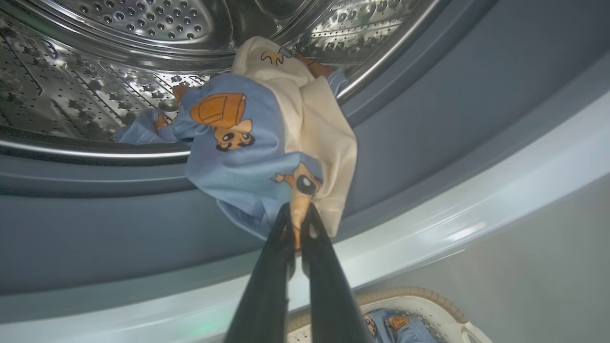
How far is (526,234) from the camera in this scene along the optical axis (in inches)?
15.87

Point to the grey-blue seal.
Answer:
(95, 219)

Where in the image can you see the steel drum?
(119,71)

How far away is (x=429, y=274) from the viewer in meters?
0.38

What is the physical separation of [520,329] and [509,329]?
0.71 inches

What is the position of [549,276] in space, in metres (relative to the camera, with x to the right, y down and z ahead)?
(0.398, 0.179, 0.365)

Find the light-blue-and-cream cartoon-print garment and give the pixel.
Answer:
[247,152]

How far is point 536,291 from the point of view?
35.7 cm

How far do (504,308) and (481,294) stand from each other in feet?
0.12

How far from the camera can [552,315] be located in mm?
338

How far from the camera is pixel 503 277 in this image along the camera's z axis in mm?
371

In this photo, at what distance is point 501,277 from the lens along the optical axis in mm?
371

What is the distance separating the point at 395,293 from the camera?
10.42 inches

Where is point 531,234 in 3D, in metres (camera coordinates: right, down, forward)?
(0.399, 0.120, 0.401)

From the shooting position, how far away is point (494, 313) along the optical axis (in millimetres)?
346
